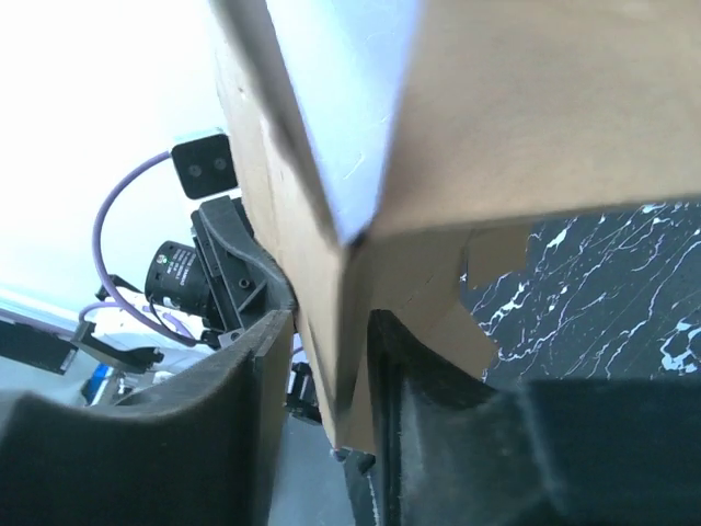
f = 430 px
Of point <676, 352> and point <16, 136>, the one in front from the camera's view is point <676, 352>.
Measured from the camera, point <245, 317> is 0.269 metres away.
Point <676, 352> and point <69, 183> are 0.876 metres apart.
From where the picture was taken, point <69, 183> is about 0.743 metres away.
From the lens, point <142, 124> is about 0.684 metres away.
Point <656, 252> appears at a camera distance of 0.378 metres.
